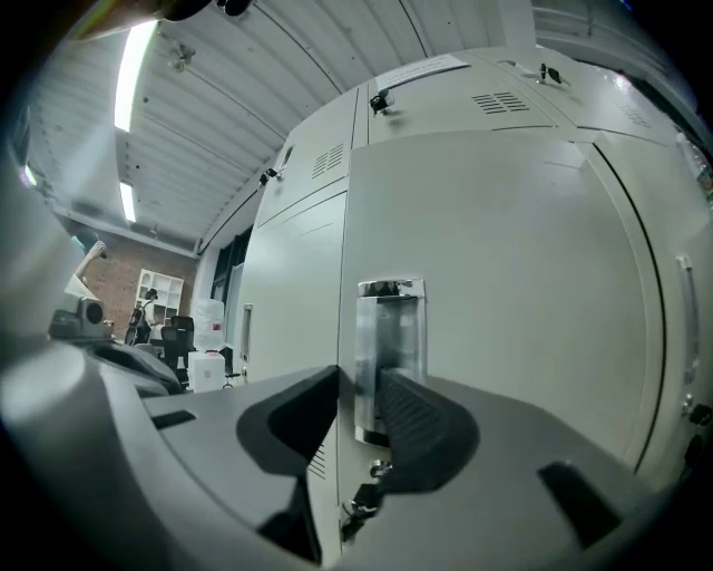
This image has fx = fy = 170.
Input: If I'm looking through this camera, how far away is the spot at pixel (324, 309)? A rough figure will do.
Output: That's 7 inches.
Input: If I'm looking through this camera, how far away is the spot at pixel (233, 322)? A rough figure will do.
Output: That's 85 inches.
Input: If I'm looking through this camera, how far away is the spot at pixel (222, 211)? A rough figure will do.
Output: That's 91 inches.
Input: If I'm looking through this camera, how far away is the spot at pixel (292, 135)? A rough figure will do.
Output: That's 17 inches.
Input: If I'm looking through this camera, how far away is the spot at pixel (276, 236)? A rough figure will do.
Output: That's 11 inches.
Input: If I'm looking through this camera, how far away is the spot at pixel (255, 310)? A rough figure will do.
Output: That's 11 inches.
Input: How far into the scene is the spot at pixel (232, 235), counting from the camera? A rough figure will do.
Output: Its depth is about 105 inches.
